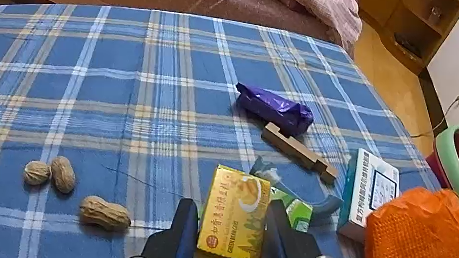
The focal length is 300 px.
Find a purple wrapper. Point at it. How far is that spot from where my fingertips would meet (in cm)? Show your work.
Where the fingertips would meet: at (234, 209), depth ≈ 13.1 cm
Purple wrapper: at (294, 117), depth ≈ 26.2 cm
Forward = object depth - fingertip depth = 26.2 - 13.1 = 13.1 cm
Right of the fingertips ≈ 5.2 cm
Down from the fingertips ≈ -4.6 cm
Distance = sqrt(forward^2 + right^2 + down^2) = sqrt(13.1^2 + 5.2^2 + (-4.6)^2) = 14.8 cm
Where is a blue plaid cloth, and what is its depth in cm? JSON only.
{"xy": [131, 93], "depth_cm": 25.2}
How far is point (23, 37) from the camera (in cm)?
26.0
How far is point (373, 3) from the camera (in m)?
2.599
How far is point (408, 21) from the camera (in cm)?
230.5
